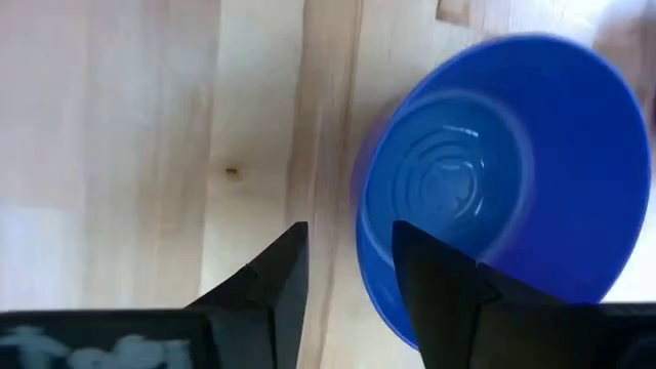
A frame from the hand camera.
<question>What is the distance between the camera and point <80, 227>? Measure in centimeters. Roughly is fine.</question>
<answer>approximately 12 cm</answer>
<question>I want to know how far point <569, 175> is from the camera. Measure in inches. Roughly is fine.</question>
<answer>approximately 6 in</answer>
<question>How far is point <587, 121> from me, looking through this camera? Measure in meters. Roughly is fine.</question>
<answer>approximately 0.13 m</answer>
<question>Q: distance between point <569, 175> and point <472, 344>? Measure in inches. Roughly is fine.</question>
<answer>approximately 5 in</answer>
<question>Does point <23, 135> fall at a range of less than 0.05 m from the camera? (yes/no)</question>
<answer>no</answer>
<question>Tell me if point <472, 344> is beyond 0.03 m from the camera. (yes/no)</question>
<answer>yes</answer>
